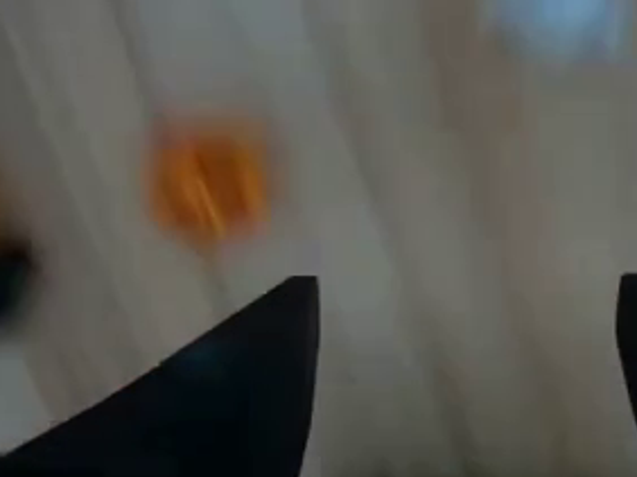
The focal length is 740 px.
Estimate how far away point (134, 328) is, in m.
0.158
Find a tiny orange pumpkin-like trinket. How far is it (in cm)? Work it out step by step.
Position in the image: (208, 154)
Edge pixels: (208, 123), (208, 245)
Size in the image = 245 - 123 = 122 px
Real size ≈ 2.4 cm
Distance = focal length · real size / size in the image = 740 · 2.4 / 122 = 14.6 cm
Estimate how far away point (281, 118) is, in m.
0.139
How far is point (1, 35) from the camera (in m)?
0.141
